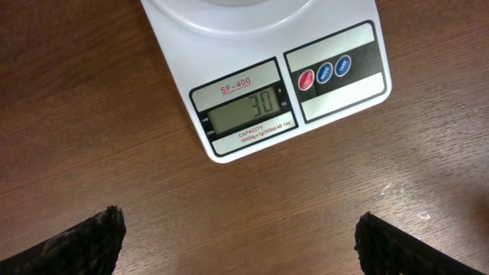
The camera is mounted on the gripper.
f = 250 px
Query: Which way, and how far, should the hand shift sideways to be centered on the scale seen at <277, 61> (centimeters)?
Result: Right by 2.4 centimeters
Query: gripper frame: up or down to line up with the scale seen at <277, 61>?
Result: Up
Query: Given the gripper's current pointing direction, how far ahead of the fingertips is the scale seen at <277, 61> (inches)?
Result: 4.5 inches
